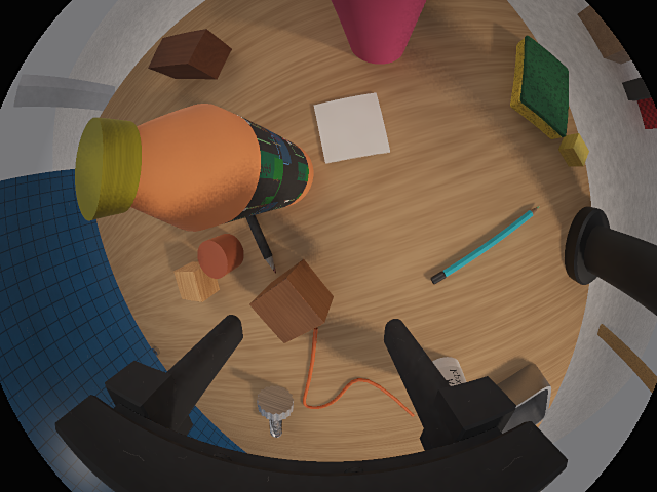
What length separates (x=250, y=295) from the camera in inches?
8.64

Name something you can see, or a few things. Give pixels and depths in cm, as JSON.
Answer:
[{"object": "pen", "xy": [261, 241], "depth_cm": 19.1}, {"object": "tile", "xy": [351, 128], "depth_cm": 15.8}, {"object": "cube", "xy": [294, 302], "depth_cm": 15.9}, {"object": "bottle", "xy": [188, 168], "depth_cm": 5.8}, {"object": "cylinder", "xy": [220, 255], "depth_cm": 18.0}, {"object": "pencil", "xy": [482, 247], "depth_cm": 15.9}]

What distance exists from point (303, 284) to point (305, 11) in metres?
0.268

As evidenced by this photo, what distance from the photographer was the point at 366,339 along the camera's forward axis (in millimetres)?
208

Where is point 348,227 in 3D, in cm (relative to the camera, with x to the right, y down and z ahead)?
(1.7, -1.6, 18.3)

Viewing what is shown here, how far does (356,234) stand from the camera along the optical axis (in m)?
0.183

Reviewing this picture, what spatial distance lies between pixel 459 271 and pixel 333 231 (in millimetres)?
119

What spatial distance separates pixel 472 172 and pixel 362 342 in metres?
0.191

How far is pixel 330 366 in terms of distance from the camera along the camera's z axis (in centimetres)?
22.7

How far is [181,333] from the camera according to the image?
0.882ft

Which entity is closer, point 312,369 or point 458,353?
point 458,353

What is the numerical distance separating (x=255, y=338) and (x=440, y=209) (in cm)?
23.8

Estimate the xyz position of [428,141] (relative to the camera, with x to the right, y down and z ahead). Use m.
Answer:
(0.081, -0.084, 0.152)

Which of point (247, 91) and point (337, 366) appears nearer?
point (247, 91)

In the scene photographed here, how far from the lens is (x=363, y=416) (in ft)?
0.807

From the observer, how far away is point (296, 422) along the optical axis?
0.911 ft

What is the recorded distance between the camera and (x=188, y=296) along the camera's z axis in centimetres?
19.7

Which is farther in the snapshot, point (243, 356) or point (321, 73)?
point (243, 356)
